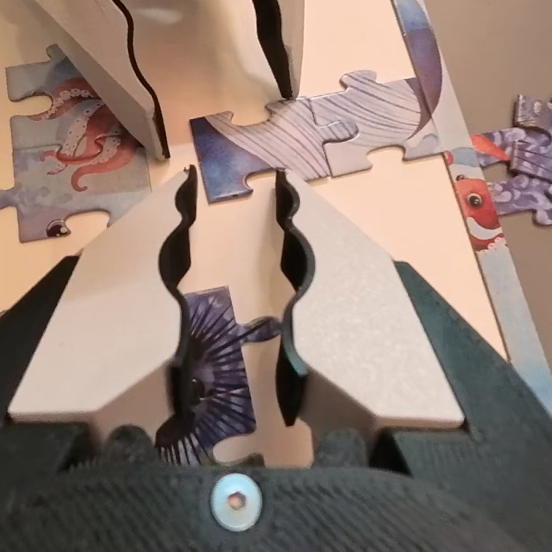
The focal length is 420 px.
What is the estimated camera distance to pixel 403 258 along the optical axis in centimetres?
16.4

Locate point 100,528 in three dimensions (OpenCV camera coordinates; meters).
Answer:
(-0.020, 0.028, 0.051)

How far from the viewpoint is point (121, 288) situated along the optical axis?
84mm

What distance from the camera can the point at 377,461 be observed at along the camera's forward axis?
73 mm

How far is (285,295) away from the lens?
154 mm

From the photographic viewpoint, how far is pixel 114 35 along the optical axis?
4.29 inches

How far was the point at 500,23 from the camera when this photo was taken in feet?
0.589

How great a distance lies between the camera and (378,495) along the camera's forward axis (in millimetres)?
57

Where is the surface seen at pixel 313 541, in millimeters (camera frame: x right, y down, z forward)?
(4, 28, 53)

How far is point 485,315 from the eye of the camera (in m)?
0.168

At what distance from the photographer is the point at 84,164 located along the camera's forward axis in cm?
14.4
